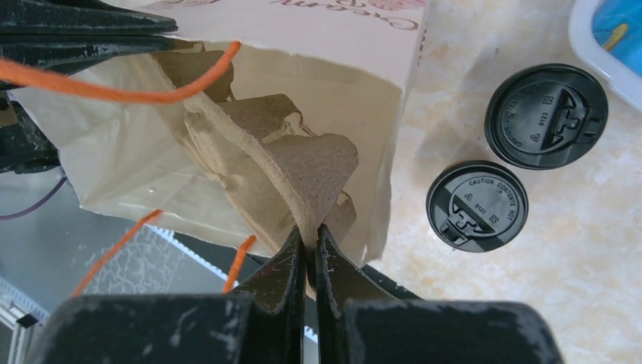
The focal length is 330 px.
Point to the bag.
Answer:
(363,53)

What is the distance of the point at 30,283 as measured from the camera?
0.676 m

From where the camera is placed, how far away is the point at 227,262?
51.7cm

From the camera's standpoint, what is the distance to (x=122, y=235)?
1.862 ft

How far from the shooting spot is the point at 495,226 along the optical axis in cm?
30.1

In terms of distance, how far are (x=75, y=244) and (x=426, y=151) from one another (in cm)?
64.5

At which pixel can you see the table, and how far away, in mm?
[569,280], 388 mm

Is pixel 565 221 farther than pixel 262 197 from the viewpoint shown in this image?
Yes

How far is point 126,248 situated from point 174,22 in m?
0.551

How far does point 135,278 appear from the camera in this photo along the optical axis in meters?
0.584

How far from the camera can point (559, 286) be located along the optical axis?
1.287 ft

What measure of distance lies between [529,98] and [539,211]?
17.2 cm

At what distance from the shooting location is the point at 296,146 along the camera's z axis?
0.431ft

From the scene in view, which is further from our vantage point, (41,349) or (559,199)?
(559,199)

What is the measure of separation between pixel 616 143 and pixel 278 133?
38.7 cm

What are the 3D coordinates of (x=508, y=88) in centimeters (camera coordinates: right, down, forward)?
(15.9, -8.1, 27.6)

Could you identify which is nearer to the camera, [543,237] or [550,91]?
[550,91]

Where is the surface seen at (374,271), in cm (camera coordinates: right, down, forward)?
(7.4, 12.3, 45.9)

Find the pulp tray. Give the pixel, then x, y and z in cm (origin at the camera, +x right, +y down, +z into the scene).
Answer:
(303, 162), at (-0.7, -0.8, 12.2)

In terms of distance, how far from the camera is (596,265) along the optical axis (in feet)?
1.233
